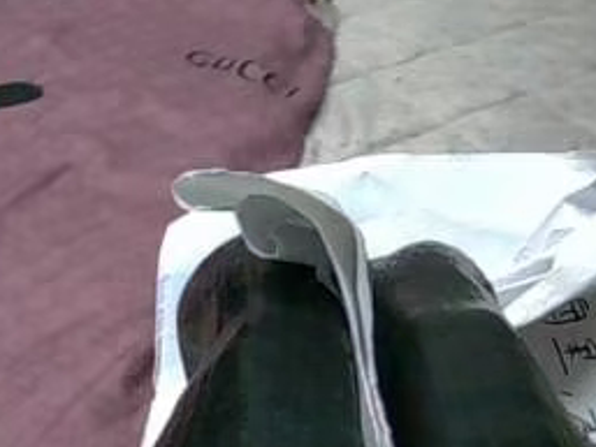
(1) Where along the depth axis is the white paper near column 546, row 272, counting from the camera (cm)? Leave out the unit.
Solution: 11.0
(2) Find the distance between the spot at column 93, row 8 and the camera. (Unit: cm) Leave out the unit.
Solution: 84.1
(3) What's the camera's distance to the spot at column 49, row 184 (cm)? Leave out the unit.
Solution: 64.7
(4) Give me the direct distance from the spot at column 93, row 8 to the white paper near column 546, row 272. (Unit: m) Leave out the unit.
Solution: 0.786
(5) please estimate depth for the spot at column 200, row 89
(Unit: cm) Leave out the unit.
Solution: 74.4
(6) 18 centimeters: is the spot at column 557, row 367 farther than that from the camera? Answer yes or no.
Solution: no
